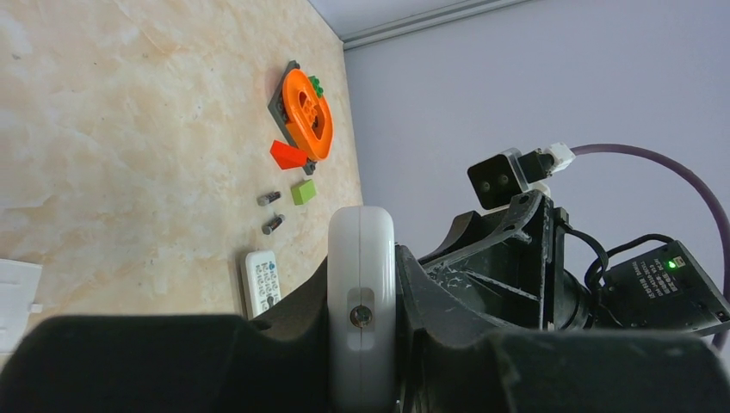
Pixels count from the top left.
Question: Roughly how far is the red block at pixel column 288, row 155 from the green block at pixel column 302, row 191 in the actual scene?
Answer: around 58 mm

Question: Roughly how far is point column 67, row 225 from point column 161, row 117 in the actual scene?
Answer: around 124 mm

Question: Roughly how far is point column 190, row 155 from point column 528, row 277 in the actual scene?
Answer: around 305 mm

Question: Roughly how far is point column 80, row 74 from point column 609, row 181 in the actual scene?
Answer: around 843 mm

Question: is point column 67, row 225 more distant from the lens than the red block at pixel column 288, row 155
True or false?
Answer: false

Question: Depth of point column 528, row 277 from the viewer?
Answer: around 226 mm

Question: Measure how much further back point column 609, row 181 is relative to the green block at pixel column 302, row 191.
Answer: around 217 mm

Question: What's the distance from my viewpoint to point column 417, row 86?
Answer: around 864 mm

